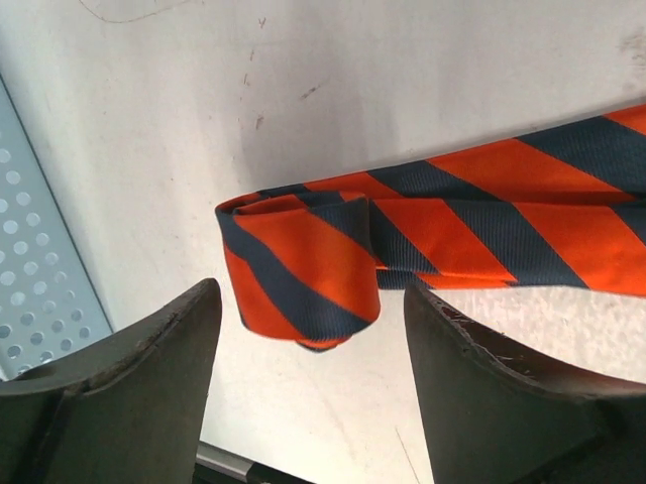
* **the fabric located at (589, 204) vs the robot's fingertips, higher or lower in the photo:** higher
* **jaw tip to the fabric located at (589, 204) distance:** 0.110 m
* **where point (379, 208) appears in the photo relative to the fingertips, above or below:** above
